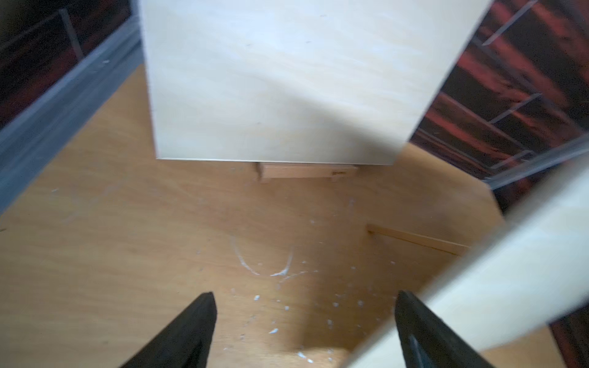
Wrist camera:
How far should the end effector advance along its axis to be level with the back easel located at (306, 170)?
The back easel located at (306, 170) is 26.4 cm ahead.
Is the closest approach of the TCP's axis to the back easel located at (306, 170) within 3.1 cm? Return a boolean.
False
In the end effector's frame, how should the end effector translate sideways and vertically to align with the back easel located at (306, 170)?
To center the back easel located at (306, 170) on the tool axis, the gripper moves 0.9 cm right and 5.0 cm down.
